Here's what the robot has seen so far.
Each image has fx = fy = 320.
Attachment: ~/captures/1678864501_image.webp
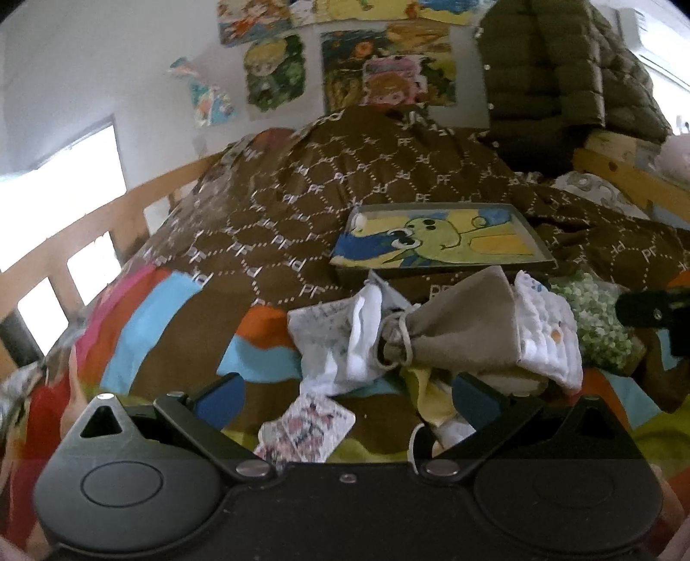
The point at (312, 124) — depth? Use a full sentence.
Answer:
From where the picture was taken, the point at (312, 124) is about 37 inches away.
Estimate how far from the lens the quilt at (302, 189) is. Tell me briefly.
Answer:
The quilt at (302, 189) is at a depth of 28 inches.
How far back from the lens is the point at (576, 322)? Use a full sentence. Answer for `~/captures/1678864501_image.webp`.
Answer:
The point at (576, 322) appears at a camera distance of 13 inches.
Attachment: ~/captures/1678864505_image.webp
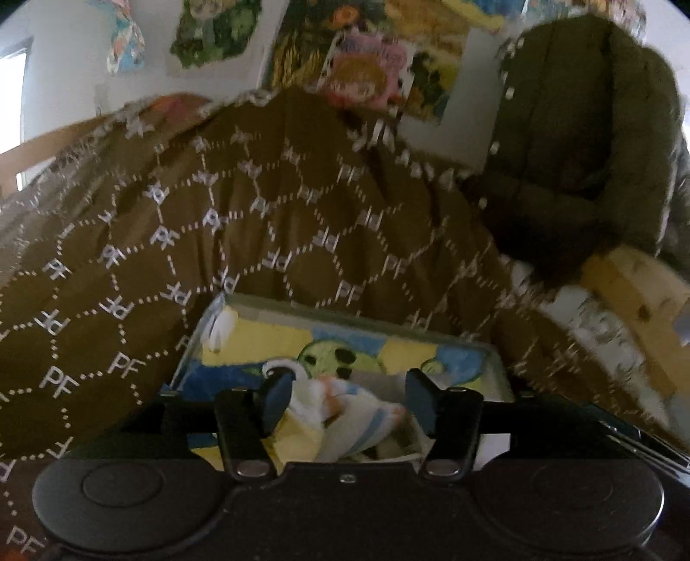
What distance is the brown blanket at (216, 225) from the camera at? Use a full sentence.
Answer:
The brown blanket at (216, 225) lies at roughly 15 inches from the camera.
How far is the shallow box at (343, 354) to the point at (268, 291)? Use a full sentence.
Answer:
The Euclidean distance from the shallow box at (343, 354) to the point at (268, 291) measures 5 inches.
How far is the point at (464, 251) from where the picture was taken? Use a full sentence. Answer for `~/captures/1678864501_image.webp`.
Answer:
The point at (464, 251) has a depth from the camera of 22 inches.
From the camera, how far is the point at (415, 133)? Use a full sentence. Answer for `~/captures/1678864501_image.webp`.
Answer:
The estimated depth of the point at (415, 133) from the camera is 31 inches.
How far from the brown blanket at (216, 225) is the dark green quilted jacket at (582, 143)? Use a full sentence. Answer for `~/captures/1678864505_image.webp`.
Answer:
The dark green quilted jacket at (582, 143) and the brown blanket at (216, 225) are 27 inches apart.
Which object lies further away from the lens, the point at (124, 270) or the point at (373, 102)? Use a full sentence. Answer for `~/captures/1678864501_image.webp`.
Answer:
Between the point at (124, 270) and the point at (373, 102), the object deeper in the scene is the point at (373, 102).
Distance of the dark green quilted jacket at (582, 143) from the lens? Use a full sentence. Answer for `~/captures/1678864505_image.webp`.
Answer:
Along the camera's viewing axis, the dark green quilted jacket at (582, 143) is 18 inches out.
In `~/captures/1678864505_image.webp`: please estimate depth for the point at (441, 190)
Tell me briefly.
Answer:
The camera depth at the point at (441, 190) is 20 inches.
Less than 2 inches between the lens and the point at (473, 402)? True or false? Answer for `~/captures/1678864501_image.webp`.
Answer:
false
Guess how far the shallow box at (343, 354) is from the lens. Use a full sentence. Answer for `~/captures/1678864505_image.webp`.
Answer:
The camera sees the shallow box at (343, 354) at a depth of 15 inches.
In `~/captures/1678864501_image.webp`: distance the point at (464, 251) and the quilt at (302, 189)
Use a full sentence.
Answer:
Going straight from the point at (464, 251) to the quilt at (302, 189) covers 15 inches.
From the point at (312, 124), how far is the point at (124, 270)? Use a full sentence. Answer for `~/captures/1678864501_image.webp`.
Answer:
Measured point to point, the point at (312, 124) and the point at (124, 270) are 31 inches apart.
